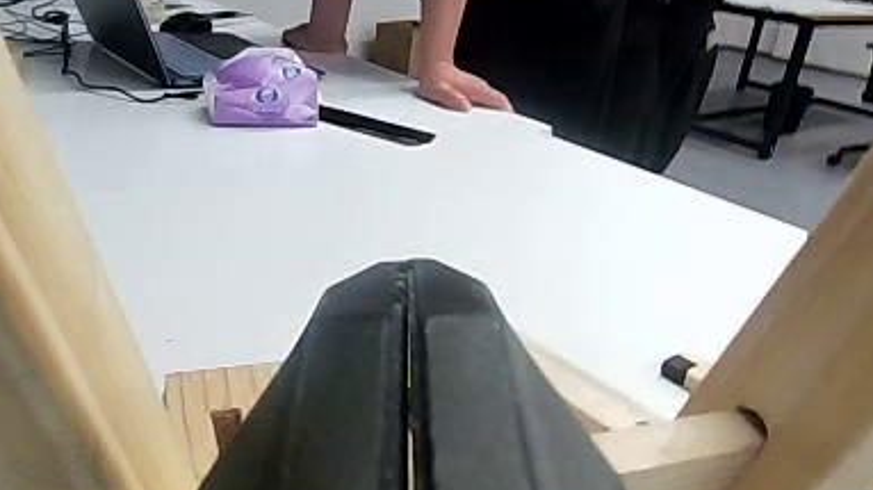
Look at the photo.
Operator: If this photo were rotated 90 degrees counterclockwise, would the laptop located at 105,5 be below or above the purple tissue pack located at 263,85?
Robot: Below.
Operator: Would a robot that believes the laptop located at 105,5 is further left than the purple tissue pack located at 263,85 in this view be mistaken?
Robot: No.
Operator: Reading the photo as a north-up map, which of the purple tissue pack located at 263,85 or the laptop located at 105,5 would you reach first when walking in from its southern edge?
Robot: The purple tissue pack.
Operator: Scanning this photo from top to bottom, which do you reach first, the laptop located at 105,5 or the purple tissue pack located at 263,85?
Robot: The laptop.
